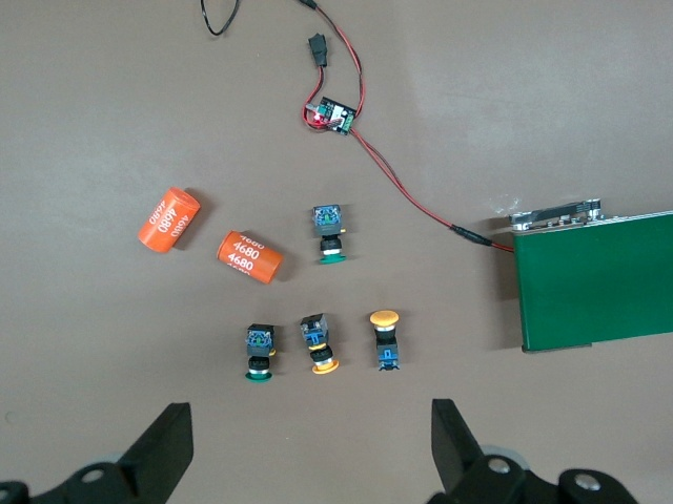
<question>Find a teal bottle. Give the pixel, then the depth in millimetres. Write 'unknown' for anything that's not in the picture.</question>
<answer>unknown</answer>
<question>Where in the image do you see a small circuit board, and how far from the camera (in millimetres)? Write 'unknown' for anything that's not in the picture.</question>
<answer>column 334, row 113, 537 mm</answer>
